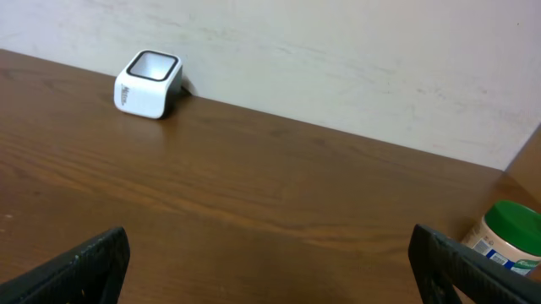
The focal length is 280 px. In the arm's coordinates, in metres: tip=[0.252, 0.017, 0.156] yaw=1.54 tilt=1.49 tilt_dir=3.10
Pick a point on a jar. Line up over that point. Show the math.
Jar: at (506, 239)
Going straight down, the gripper lands: below the picture
Offset right in the picture ≈ 0.280 m
Offset up in the picture ≈ 0.145 m
Picture right, in the arm's axes = (cos(yaw), sin(yaw)) = (cos(1.54), sin(1.54)) = (0.031, 1.000)
Picture up, in the arm's axes = (-sin(yaw), cos(yaw)) = (-1.000, 0.031)
Move = offset right × picture right + offset up × picture up = 0.280 × (0.031, 1.000) + 0.145 × (-1.000, 0.031) = (-0.136, 0.284) m
New position = tip + move = (0.252, 0.017) + (-0.136, 0.284) = (0.116, 0.301) m
Length of the move = √((-0.136)² + 0.284²) = 0.315 m
Lined up before moving (within 0.02 m)? 0.315 ≥ 0.02, so no
